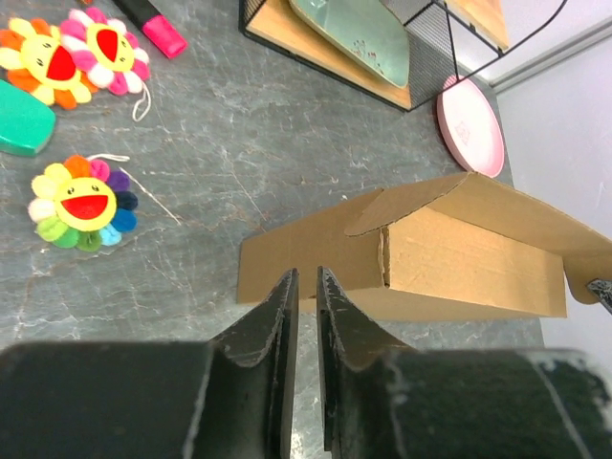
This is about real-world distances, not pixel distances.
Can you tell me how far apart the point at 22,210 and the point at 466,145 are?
664mm

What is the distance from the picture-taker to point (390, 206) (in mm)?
206

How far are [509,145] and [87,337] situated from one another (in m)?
0.879

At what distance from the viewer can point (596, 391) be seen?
3.2 centimetres

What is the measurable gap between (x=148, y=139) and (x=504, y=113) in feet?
2.678

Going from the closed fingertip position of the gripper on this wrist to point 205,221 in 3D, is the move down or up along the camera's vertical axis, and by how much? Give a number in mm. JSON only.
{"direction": "up", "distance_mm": 27}

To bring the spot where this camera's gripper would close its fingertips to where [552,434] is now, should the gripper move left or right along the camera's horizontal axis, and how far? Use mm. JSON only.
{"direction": "right", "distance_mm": 21}

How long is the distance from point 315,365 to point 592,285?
273 mm

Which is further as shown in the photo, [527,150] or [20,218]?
[527,150]

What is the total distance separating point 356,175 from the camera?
1.603 feet

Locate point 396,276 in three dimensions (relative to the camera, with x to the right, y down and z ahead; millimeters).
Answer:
(49, 27, 218)

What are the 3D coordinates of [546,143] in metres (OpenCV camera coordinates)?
(0.496, -0.183, 0.782)

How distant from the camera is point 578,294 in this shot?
355 mm

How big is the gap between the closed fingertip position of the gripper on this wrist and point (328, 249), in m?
0.107

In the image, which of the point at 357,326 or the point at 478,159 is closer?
the point at 357,326

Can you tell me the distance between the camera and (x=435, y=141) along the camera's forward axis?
24.91 inches

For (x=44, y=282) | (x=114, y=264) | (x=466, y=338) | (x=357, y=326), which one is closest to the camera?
(x=357, y=326)

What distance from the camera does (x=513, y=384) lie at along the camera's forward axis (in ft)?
0.107

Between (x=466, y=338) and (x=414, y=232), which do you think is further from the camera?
(x=466, y=338)

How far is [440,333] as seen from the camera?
0.522 meters

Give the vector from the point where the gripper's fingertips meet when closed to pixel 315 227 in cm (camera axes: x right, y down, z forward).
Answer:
(0.4, -2.1, 12.3)

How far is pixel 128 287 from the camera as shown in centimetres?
29.4

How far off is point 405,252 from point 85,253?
23.4cm

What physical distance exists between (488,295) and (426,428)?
276 millimetres

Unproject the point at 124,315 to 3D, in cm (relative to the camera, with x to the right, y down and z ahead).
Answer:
(-14.4, 6.5, 28.8)

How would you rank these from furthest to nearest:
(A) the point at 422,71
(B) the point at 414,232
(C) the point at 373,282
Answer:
(A) the point at 422,71 > (B) the point at 414,232 > (C) the point at 373,282

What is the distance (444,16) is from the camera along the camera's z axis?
2.188 ft
